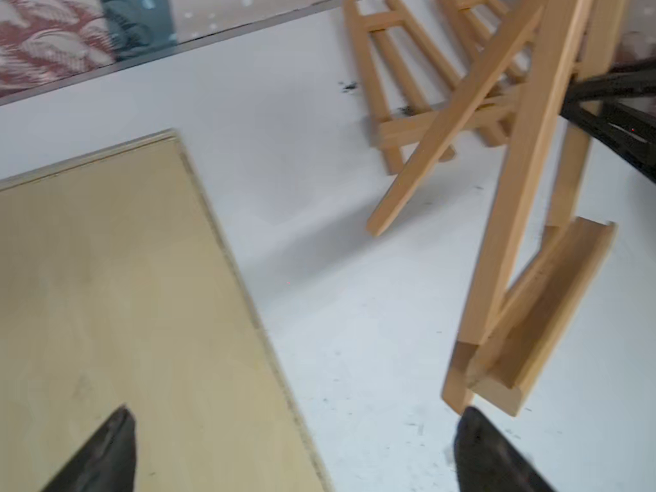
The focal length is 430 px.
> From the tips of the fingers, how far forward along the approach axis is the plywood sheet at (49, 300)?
23.4 cm
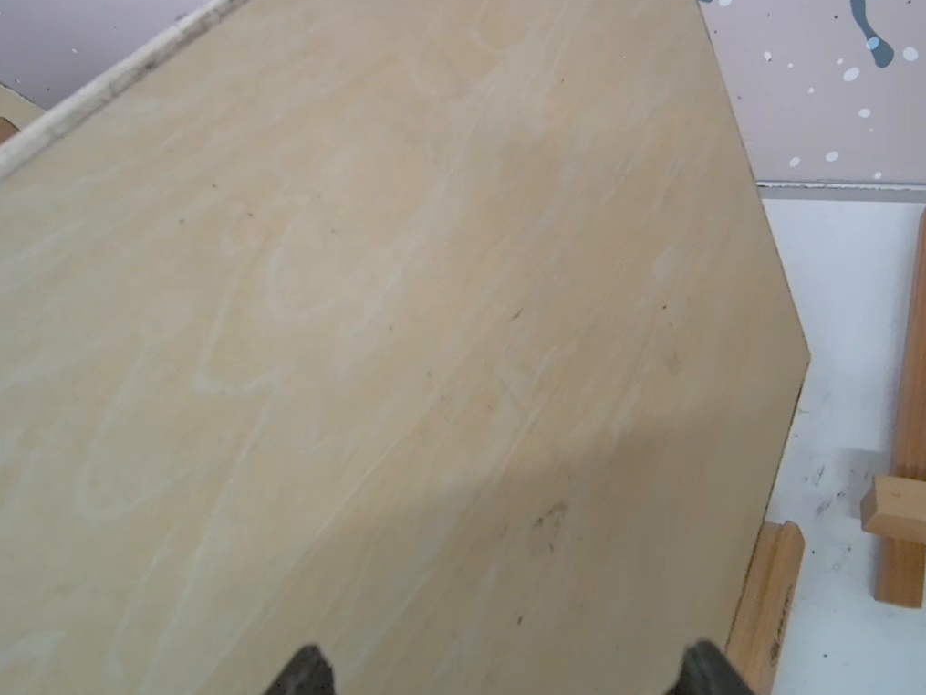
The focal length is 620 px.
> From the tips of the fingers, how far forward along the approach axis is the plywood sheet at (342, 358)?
5.3 cm
